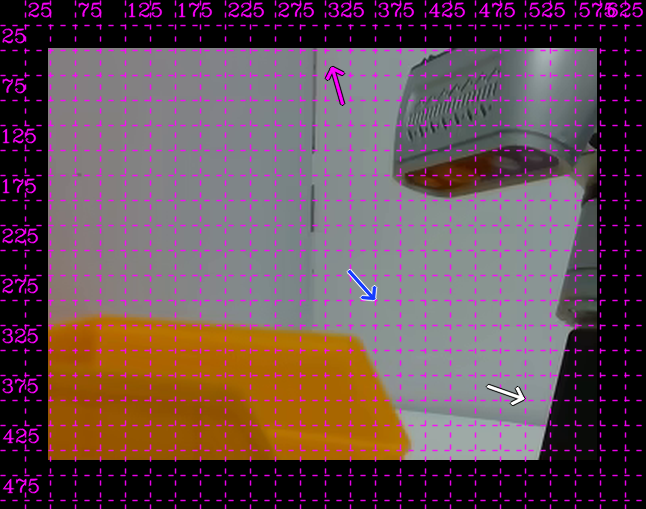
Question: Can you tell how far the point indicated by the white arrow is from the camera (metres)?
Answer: About 0.848m

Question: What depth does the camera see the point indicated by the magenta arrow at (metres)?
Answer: About 0.896m

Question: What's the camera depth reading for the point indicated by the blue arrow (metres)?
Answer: About 0.898m

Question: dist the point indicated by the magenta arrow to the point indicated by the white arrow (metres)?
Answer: About 0.344m

